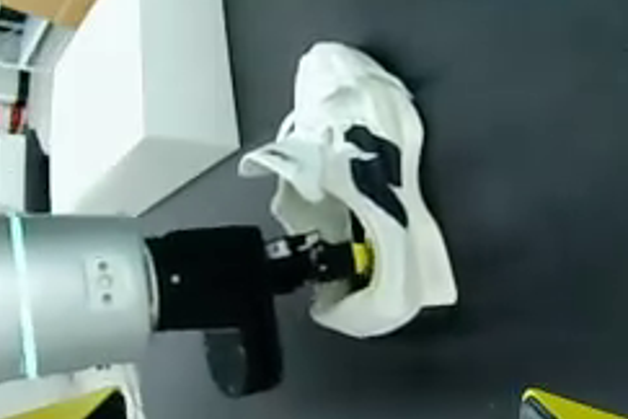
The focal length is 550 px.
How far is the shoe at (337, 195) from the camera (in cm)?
48.5
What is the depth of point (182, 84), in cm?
65.8
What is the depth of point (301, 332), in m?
0.601
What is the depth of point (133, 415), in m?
2.574
